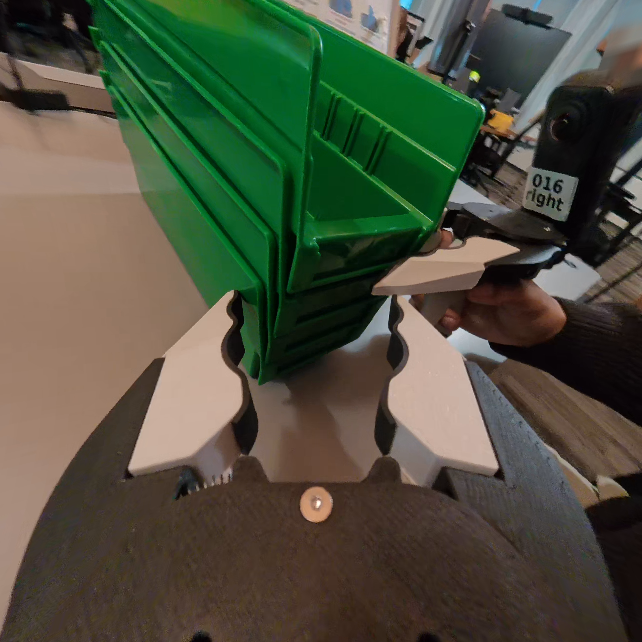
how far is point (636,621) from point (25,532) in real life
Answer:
13.8 inches.
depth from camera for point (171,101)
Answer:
5.8 inches.
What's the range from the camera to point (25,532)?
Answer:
4.8 inches.
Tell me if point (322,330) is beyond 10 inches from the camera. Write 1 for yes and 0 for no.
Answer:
0
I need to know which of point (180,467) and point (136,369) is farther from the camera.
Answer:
Point (136,369).
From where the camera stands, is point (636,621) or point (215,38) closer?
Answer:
Point (215,38).
